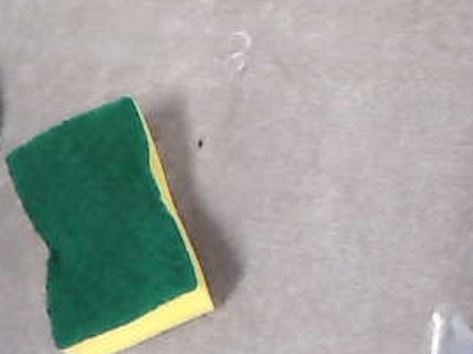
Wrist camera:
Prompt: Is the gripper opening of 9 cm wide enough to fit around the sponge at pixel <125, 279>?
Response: Yes.

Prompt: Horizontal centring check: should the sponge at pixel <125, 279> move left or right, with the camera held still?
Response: Right.

